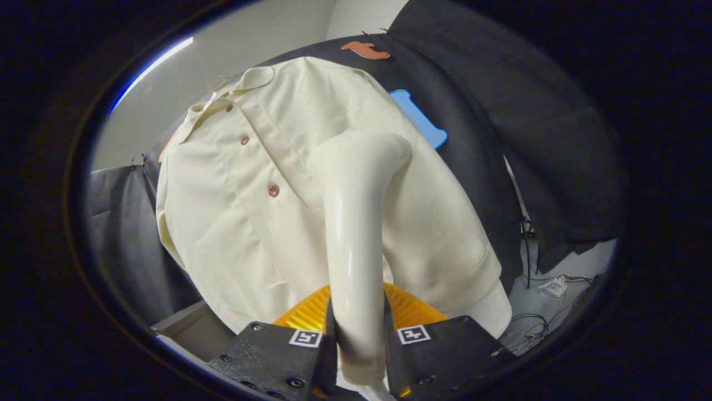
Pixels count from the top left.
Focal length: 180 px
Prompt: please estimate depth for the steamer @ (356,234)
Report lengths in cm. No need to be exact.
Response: 10

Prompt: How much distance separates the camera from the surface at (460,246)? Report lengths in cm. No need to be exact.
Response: 17

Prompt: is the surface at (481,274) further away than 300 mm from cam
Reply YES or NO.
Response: NO.

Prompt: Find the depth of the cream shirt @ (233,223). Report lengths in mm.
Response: 176

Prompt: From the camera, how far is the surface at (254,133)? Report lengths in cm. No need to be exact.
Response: 19

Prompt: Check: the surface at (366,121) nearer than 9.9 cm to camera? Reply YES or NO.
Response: NO.

